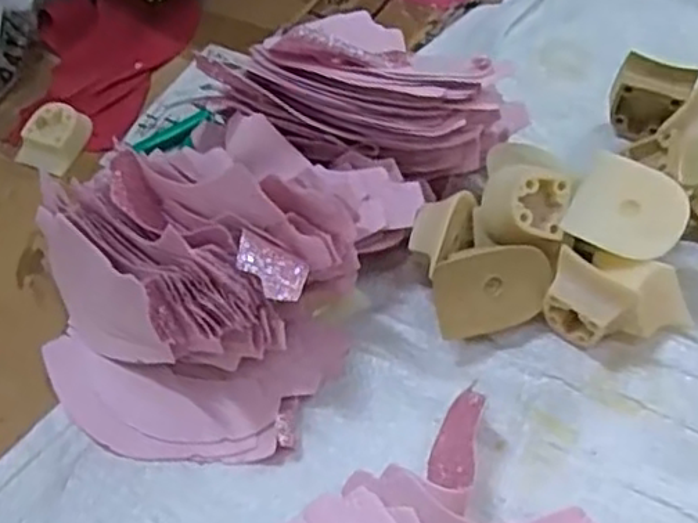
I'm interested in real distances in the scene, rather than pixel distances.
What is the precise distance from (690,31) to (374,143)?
24.9cm

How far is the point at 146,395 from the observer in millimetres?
397

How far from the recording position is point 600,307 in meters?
0.384

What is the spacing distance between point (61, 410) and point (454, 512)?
0.190 m

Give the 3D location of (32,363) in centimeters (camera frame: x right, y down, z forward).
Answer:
(-15.7, 5.0, 41.1)

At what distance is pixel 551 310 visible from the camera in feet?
1.327

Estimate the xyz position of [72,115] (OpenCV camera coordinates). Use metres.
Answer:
(-0.169, -0.089, 0.507)

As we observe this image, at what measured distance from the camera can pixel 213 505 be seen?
0.367 m

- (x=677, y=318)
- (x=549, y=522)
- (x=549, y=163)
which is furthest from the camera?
(x=549, y=163)

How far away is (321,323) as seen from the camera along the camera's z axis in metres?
0.418

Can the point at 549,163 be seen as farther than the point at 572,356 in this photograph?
Yes

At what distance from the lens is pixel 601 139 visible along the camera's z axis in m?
0.492

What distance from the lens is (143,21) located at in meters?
0.565

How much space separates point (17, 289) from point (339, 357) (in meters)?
0.179

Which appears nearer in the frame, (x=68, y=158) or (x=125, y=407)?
(x=125, y=407)

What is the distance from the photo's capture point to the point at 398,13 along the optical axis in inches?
22.40

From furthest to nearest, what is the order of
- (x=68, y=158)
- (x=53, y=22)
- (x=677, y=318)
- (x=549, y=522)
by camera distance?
(x=53, y=22) > (x=68, y=158) > (x=677, y=318) > (x=549, y=522)

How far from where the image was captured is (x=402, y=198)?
0.413m

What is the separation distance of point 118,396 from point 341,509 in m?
0.124

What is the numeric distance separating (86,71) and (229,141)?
0.162 metres

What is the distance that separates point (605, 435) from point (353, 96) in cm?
19.6

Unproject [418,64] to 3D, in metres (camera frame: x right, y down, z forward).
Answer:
(0.034, -0.097, 0.414)

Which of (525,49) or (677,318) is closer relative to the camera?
(677,318)
